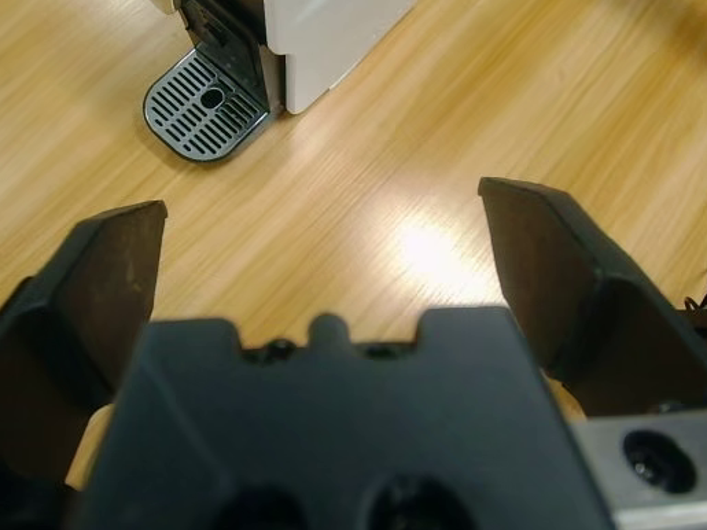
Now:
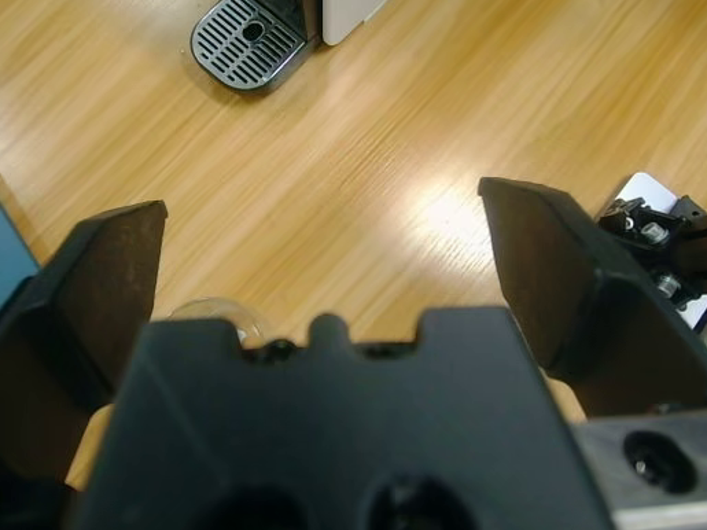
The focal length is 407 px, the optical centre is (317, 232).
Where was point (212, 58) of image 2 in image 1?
[166, 125]
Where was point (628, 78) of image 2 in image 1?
[584, 157]
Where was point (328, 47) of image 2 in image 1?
[292, 115]
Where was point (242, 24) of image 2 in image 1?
[200, 89]
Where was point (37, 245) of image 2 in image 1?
out of view
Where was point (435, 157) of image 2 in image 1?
[399, 232]
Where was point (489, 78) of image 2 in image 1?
[452, 153]
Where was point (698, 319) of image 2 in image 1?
hidden
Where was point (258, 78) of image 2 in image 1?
[217, 149]
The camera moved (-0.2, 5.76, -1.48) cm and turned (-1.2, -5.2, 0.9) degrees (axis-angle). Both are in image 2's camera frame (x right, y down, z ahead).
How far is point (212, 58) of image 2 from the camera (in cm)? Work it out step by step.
In image 1: (166, 125)
Lens distortion: small
With the camera's turn undone = (166, 125) rotated by (1.2, 5.2, -0.9) degrees = (204, 121)
Disparity in y = 121 − 58 = 63 px
Pixels from centre = 121 − 232 = -111 px
Depth = (focal length × move down − pixels from centre × move ahead) ÷ disparity = (407 × 5.76 − (-111) × (-1.48)) ÷ 63 = (2344.32 − 164.28) ÷ 63 = 2180.04 ÷ 63 = 34.6 cm
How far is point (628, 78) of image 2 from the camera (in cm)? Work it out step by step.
In image 1: (584, 157)
Lens distortion: small
With the camera's turn undone = (584, 157) rotated by (1.2, 5.2, -0.9) degrees = (640, 138)
Disparity in y = 138 − 78 = 60 px
Pixels from centre = 138 − 232 = -94 px
Depth = (focal length × move down − pixels from centre × move ahead) ÷ disparity = (407 × 5.76 − (-94) × (-1.48)) ÷ 60 = (2344.32 − 139.12) ÷ 60 = 2205.2 ÷ 60 = 36.8 cm
